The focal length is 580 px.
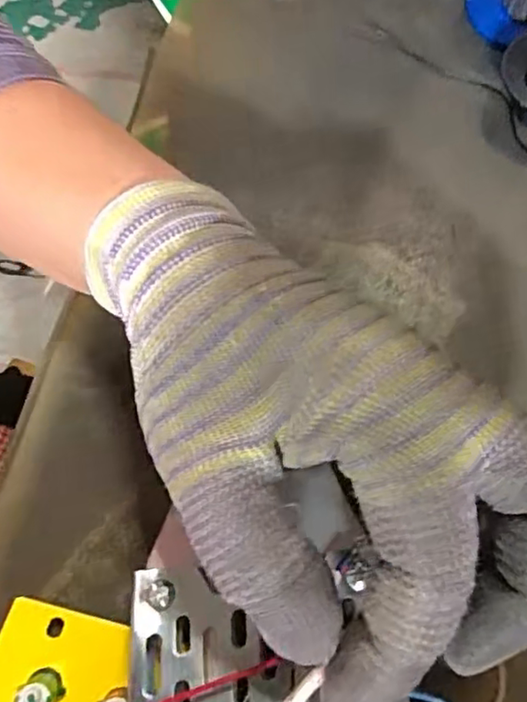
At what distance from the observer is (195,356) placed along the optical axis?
14.8 cm

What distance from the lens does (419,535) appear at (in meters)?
0.12

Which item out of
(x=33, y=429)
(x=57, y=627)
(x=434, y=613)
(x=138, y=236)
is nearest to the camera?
(x=434, y=613)

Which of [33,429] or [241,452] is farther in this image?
[33,429]

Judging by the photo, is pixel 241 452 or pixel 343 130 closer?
pixel 241 452

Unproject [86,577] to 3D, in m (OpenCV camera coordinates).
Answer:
(-0.058, 0.074, 0.207)

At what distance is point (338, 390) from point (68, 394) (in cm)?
13.1

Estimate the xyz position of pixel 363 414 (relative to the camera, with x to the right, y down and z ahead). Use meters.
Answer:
(0.023, 0.014, 0.130)

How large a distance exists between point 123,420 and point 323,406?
111 millimetres

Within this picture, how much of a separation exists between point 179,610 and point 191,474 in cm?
5.8

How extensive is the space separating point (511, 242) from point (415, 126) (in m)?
0.07

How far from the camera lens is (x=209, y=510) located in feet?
0.47

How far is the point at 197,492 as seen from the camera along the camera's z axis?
144 millimetres

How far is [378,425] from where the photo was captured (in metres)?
0.13

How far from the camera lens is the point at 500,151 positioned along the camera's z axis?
254 mm

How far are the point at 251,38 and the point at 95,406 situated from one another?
0.19 metres

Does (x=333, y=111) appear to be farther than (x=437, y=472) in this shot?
Yes

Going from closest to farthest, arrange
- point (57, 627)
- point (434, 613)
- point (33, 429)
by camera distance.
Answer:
1. point (434, 613)
2. point (57, 627)
3. point (33, 429)

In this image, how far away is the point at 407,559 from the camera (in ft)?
0.41

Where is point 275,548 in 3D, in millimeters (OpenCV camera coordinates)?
(3, 45, 139)

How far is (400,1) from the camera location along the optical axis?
11.25 inches

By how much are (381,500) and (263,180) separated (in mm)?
174

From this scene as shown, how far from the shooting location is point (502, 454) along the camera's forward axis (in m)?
0.14
